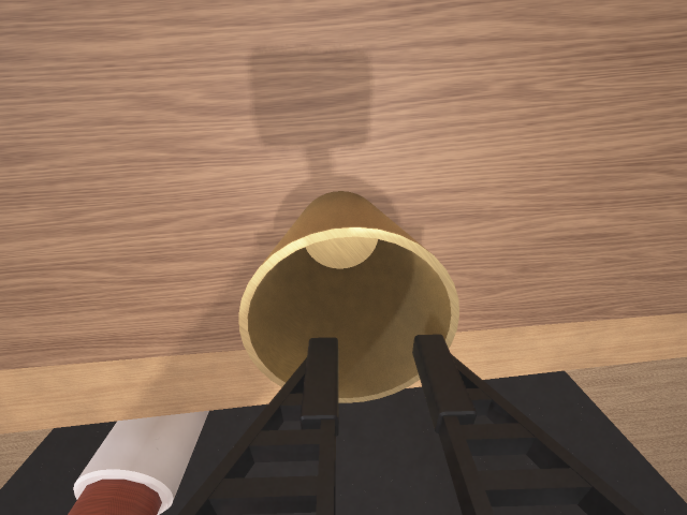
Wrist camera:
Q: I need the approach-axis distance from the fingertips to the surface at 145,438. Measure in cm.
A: approximately 10.1 cm
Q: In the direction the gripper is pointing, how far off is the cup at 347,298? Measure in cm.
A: approximately 7.0 cm
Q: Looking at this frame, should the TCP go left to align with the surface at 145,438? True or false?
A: true
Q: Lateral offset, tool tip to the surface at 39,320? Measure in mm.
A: left 228 mm
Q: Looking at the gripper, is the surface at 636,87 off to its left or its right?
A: right
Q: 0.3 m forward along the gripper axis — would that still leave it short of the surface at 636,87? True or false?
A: false
